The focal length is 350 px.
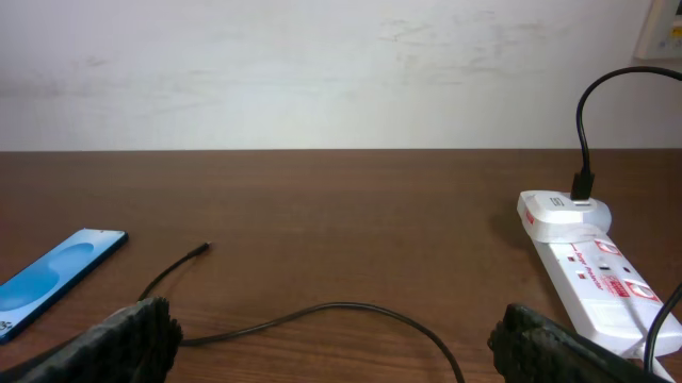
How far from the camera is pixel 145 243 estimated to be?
0.426 meters

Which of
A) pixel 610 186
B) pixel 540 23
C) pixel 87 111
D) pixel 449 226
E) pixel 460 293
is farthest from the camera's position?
pixel 87 111

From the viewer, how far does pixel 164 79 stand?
24.52 inches

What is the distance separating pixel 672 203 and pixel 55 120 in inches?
40.94

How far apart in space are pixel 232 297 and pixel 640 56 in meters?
0.639

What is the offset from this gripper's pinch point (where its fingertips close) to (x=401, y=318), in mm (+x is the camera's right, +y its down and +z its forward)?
(55, 77, 205)

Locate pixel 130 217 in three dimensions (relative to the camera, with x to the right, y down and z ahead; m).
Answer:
(-0.289, 0.038, 0.479)

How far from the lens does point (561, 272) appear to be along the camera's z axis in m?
0.306

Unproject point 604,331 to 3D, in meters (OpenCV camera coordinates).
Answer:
(0.194, 0.103, 0.249)

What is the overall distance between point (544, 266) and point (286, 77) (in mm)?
472

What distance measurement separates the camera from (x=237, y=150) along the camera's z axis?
0.675 metres

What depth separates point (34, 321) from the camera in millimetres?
324

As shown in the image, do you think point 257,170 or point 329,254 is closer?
point 329,254

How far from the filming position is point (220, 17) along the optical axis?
55.8 centimetres

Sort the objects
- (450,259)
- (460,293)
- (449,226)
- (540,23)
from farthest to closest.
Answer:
(540,23), (449,226), (450,259), (460,293)

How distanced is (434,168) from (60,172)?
673 millimetres

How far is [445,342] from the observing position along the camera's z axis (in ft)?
0.912

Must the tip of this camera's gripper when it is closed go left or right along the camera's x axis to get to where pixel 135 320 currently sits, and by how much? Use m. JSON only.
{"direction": "left", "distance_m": 0.046}

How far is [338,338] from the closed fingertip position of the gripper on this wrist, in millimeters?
212

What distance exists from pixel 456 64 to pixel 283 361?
0.491 meters

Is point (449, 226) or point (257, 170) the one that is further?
point (257, 170)

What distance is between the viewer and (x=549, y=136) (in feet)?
1.913

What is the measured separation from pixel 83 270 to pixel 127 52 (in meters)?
0.416

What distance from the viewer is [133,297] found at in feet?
1.129

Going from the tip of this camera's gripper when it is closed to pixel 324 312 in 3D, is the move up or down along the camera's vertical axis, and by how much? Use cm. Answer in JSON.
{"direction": "down", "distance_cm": 7.6}

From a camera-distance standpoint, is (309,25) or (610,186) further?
(309,25)

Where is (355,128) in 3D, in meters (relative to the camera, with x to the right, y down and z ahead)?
(0.032, -0.112, 0.622)
